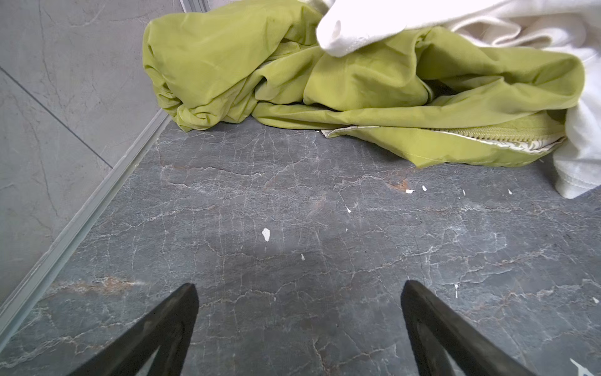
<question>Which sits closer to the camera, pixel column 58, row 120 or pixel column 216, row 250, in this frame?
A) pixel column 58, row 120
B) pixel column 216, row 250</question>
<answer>B</answer>
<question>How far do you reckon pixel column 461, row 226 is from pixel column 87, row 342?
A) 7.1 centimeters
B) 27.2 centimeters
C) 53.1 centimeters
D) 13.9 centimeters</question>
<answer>B</answer>
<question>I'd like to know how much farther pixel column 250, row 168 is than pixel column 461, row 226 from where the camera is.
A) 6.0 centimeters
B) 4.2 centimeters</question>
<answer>B</answer>
